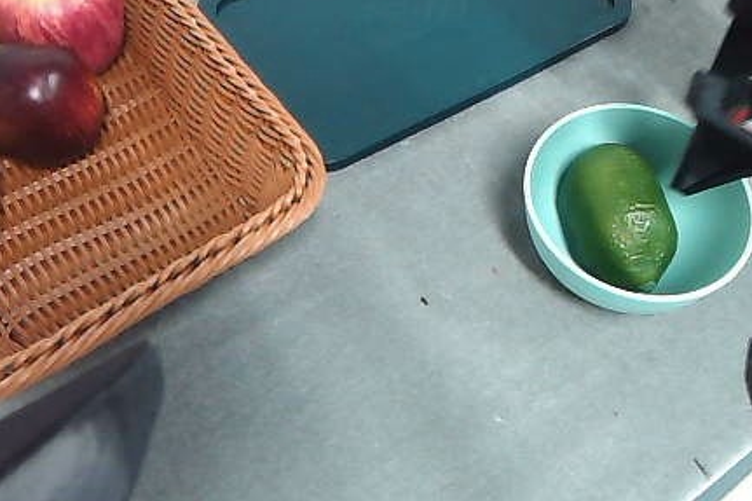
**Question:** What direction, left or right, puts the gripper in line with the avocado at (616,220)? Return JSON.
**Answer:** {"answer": "right"}

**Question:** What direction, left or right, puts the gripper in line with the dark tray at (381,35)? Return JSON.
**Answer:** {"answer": "left"}

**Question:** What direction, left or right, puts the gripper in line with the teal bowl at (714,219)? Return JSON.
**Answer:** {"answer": "right"}

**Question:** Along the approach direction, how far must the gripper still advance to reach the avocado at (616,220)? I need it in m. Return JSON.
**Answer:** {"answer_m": 0.268}

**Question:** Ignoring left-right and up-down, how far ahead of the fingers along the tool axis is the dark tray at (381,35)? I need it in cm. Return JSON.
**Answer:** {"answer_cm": 41.8}

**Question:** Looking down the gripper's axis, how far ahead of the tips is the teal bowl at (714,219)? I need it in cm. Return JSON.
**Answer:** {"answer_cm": 28.6}

